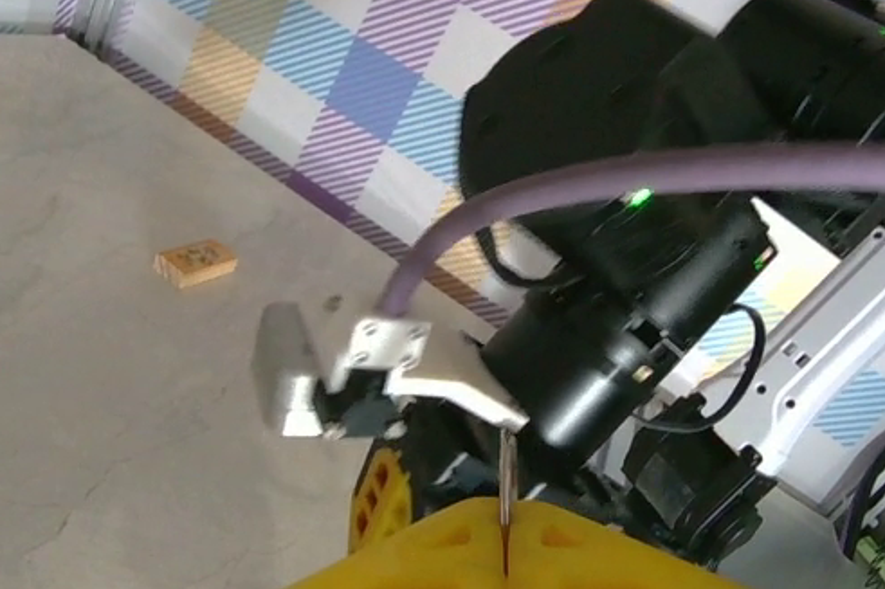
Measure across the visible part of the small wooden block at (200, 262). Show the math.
True size ~ 6.2 cm
Edges: (159, 272), (235, 254)
Apparent size = sqrt((235 - 159)**2 + (272 - 254)**2) = 78 px
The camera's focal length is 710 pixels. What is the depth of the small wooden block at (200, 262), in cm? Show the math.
Distance = focal length * true size / apparent size = 710 * 6.2 / 78 = 56.4 cm
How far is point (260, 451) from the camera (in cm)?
44.3
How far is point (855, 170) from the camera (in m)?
0.114
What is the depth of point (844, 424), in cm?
76.2
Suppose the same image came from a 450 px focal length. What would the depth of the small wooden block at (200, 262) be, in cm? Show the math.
Distance = focal length * true size / apparent size = 450 * 6.2 / 78 = 35.8 cm
